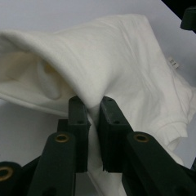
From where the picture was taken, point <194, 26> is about 24 centimeters away.
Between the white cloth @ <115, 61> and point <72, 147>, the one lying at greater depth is the white cloth @ <115, 61>.
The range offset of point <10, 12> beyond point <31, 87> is 9 centimeters.
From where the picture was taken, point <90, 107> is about 10 centimeters away.
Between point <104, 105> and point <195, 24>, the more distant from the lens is point <195, 24>.
